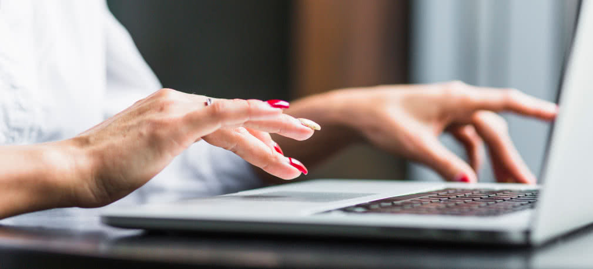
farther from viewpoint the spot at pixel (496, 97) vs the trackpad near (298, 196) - The spot at pixel (496, 97).
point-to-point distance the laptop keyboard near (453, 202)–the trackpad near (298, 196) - 10.8 cm.
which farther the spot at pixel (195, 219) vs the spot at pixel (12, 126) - The spot at pixel (12, 126).
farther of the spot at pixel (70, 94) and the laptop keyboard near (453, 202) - The spot at pixel (70, 94).
